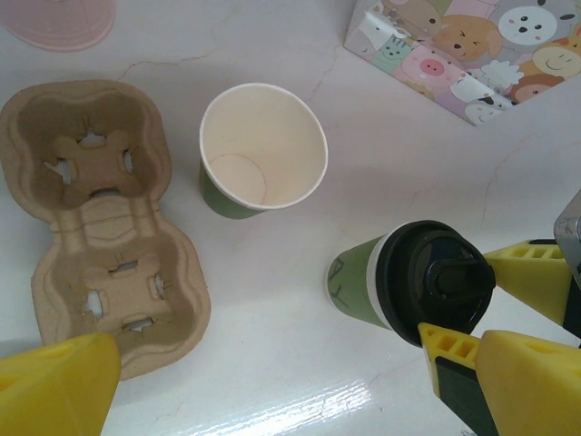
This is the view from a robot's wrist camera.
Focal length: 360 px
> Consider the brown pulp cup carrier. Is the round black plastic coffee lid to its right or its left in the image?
right
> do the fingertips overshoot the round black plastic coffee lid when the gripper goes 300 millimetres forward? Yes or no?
Yes.
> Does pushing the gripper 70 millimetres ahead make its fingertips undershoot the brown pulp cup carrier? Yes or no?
Yes.
